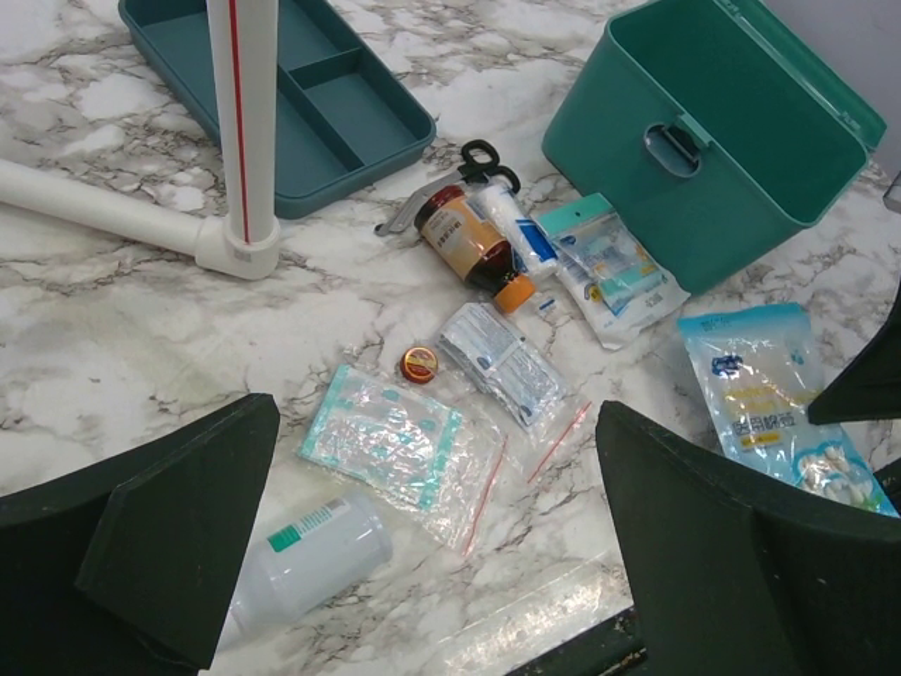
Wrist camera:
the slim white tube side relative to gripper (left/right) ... right
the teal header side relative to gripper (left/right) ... right
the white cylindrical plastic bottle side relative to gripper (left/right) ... left
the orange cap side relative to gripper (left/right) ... right
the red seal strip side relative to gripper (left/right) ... right
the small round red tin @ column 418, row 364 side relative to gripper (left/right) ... left
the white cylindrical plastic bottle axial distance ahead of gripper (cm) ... 1.5
